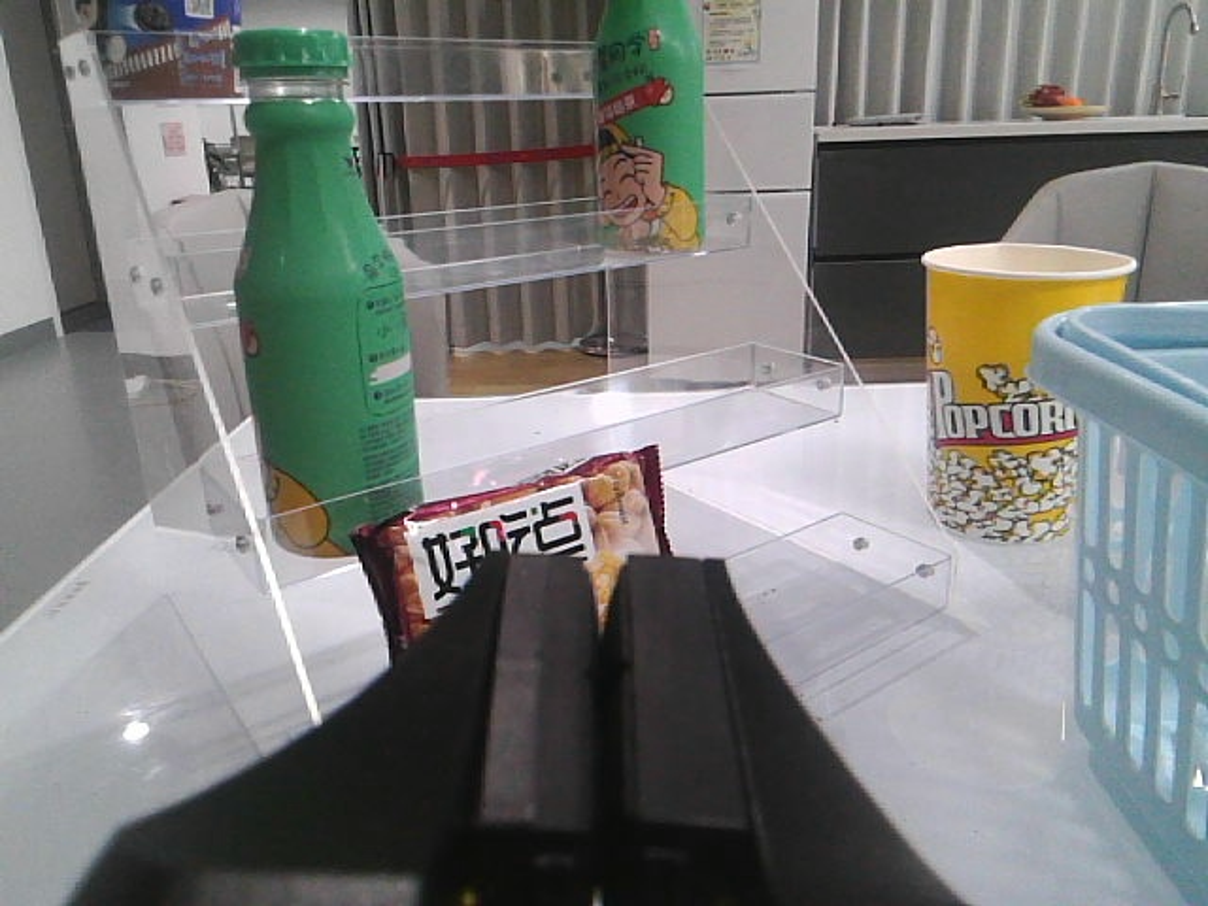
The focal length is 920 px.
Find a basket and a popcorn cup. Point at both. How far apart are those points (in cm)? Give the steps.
Basket: pixel (1142, 569), depth ≈ 33.3 cm
Popcorn cup: pixel (1010, 387), depth ≈ 55.7 cm
Gap across the image ≈ 8.7 cm
Depth gap = 55.7 - 33.3 = 22.4 cm
Distance = sqrt(gap across the image^2 + depth gap^2) = sqrt(8.7^2 + 22.4^2) = 24.0 cm
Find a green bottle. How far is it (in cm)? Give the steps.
Position in the image: (323, 321)
Opposite edges: (237, 300), (403, 279)
Apparent span = sqrt((403 - 237)^2 + (300 - 279)^2) = 167 px
Physical span ≈ 6.4 cm
Depth = focal length * physical span / apparent span = 920 * 6.4 / 167 = 35.3 cm
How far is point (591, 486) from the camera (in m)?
0.40
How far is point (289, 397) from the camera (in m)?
0.36
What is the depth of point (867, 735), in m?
0.42
